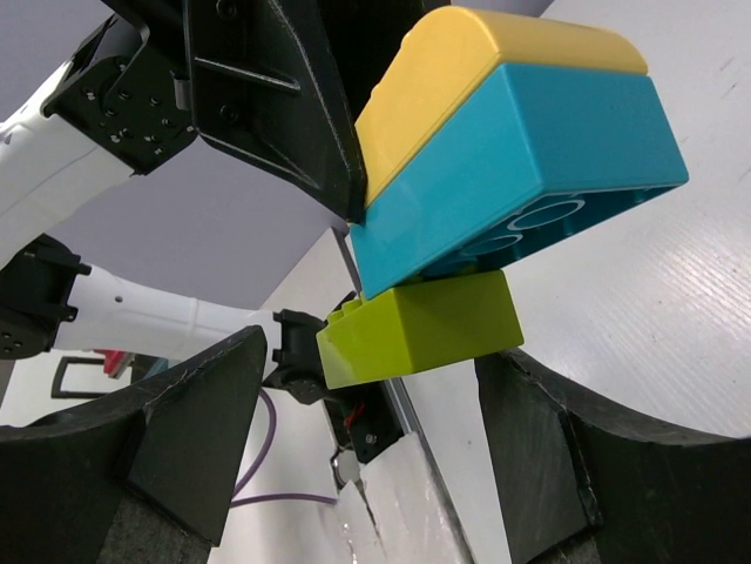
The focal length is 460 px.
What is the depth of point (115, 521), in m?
0.07
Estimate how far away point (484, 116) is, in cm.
6.6
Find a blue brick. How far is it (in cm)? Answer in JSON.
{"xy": [552, 149], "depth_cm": 6.1}
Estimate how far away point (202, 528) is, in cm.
10.1
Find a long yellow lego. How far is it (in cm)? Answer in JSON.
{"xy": [454, 46], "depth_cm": 6.9}
